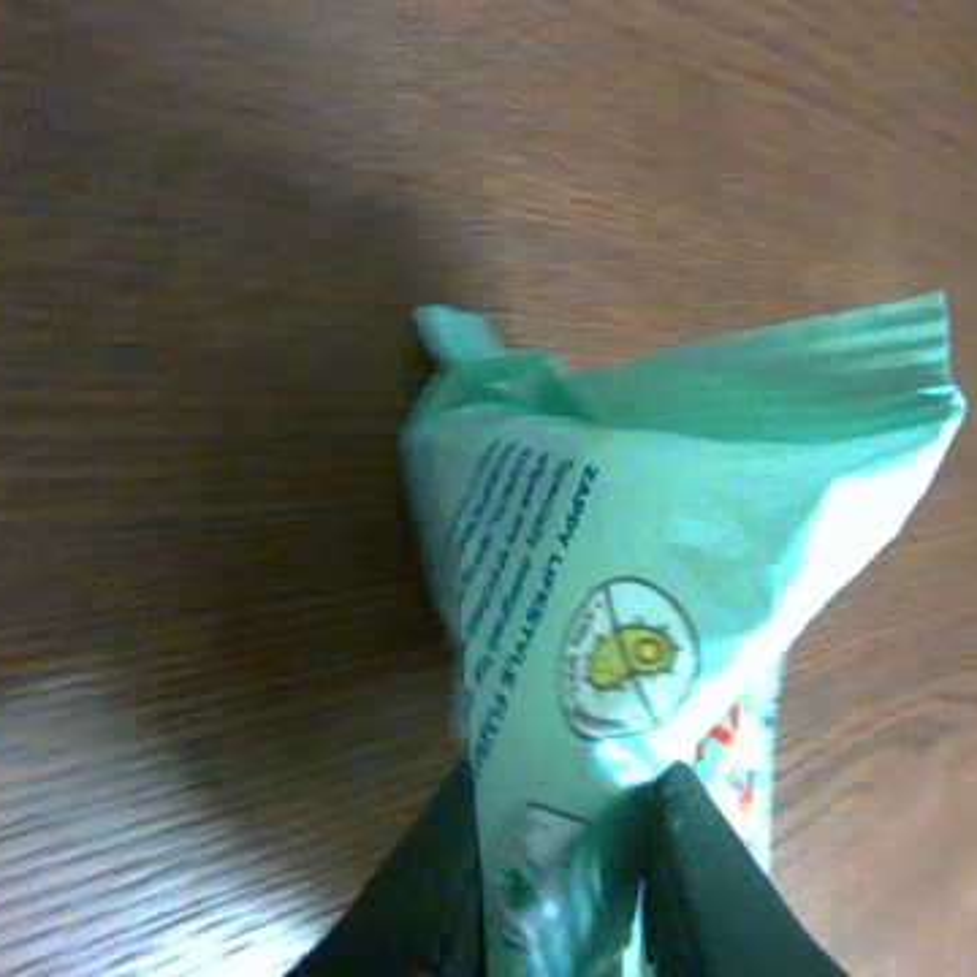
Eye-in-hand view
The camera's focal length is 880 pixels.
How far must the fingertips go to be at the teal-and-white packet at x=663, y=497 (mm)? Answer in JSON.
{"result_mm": 38}
